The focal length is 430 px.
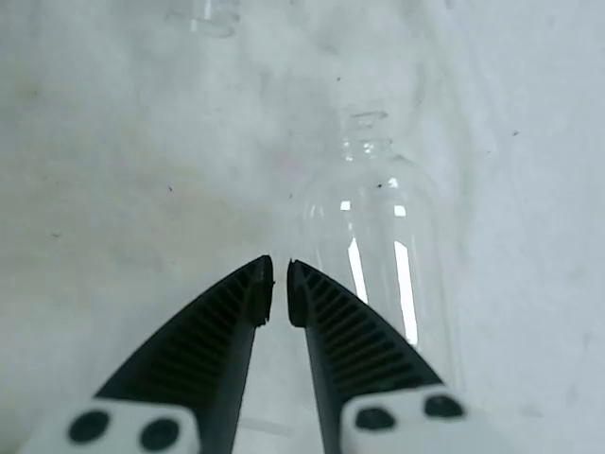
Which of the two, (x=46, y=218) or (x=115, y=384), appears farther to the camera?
(x=46, y=218)

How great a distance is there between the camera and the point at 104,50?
146mm

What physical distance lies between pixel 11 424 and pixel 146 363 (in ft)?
0.332

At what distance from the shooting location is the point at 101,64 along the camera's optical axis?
0.480ft

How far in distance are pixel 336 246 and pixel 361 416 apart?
0.339 ft

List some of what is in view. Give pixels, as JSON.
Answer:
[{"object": "uncapped clear bottle", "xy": [383, 236]}]

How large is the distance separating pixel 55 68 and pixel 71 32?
0.013 metres

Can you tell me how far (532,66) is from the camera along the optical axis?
0.176 metres

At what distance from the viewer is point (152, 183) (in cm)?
15.6

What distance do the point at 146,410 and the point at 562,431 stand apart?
0.208 metres

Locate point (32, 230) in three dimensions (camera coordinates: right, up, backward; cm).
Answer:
(-9.7, -0.1, -14.9)

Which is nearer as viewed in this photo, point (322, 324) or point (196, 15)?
point (322, 324)

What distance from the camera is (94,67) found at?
0.146 metres

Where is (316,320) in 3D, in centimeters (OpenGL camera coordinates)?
(0.1, -2.3, -10.7)

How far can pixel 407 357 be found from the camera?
0.308ft

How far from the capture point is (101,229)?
0.154 m

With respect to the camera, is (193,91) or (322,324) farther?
(193,91)

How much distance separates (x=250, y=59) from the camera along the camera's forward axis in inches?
6.30
